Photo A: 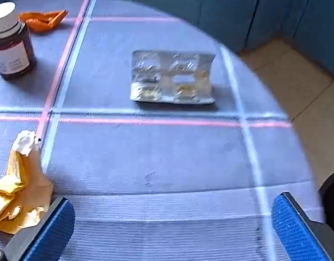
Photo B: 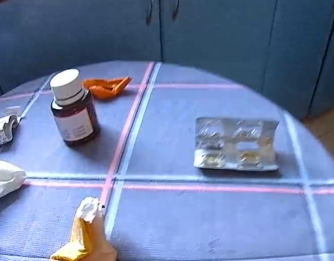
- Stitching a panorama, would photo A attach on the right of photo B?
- yes
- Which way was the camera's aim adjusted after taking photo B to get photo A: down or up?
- down
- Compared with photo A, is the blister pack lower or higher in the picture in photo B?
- lower
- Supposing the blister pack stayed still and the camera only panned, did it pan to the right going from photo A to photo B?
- no
